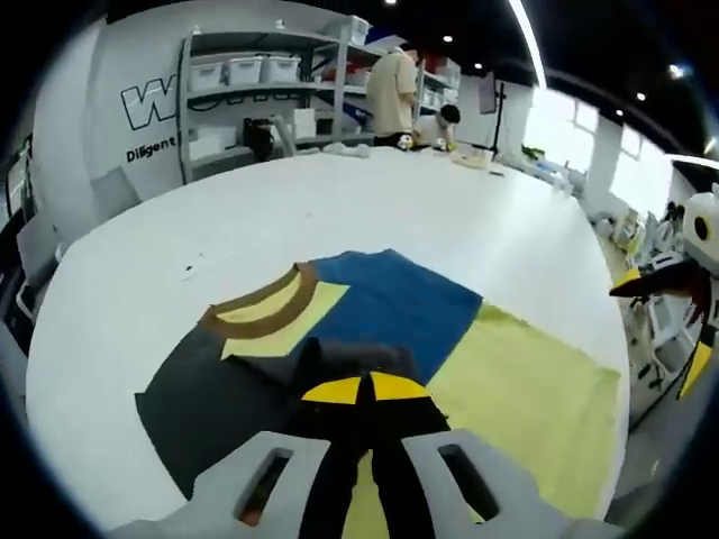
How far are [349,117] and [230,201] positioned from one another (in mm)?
3054

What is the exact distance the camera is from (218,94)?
134.9cm

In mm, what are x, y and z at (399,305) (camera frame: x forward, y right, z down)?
(245, 36, 37)

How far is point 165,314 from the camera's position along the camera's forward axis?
0.206m

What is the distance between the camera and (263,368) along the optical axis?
174 millimetres

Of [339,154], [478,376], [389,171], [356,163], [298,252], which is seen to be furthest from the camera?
[339,154]

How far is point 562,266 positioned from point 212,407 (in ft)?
1.818

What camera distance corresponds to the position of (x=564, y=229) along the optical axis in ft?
1.686

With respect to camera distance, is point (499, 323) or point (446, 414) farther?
point (499, 323)

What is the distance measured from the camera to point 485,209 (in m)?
0.531

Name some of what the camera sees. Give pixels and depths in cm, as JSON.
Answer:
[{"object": "dark grey sleeve", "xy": [225, 404], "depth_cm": 14.2}, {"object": "shirt", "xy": [382, 298], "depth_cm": 25.3}, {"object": "standing person", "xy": [393, 96], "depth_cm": 126.6}]

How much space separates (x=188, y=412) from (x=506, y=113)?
18.888ft

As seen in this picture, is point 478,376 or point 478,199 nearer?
point 478,376

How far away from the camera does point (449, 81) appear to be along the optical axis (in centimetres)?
322.3

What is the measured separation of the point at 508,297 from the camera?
0.270m

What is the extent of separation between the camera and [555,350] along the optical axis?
195 millimetres

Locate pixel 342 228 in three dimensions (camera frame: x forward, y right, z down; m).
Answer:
(0.386, -0.037, -0.068)

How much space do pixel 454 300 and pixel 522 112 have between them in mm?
5508
